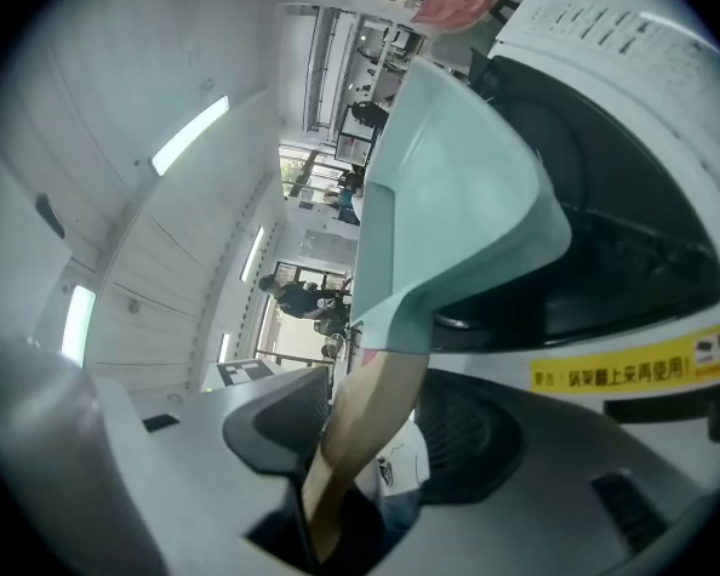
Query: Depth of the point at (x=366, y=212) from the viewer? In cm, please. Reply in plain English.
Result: In this image, the depth of the point at (x=366, y=212) is roughly 20.0 centimeters.
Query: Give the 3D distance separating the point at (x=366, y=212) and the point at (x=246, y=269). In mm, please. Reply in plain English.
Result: The point at (x=246, y=269) lies at a distance from the point at (x=366, y=212) of about 3524 millimeters.
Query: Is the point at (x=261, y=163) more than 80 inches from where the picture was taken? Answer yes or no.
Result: yes
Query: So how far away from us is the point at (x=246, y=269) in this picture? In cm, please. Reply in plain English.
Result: Looking through the camera, the point at (x=246, y=269) is about 304.7 centimeters away.
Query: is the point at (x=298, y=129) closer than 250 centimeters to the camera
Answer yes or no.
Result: no
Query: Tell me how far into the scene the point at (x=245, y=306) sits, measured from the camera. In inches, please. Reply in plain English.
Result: The estimated depth of the point at (x=245, y=306) from the camera is 161.8 inches.
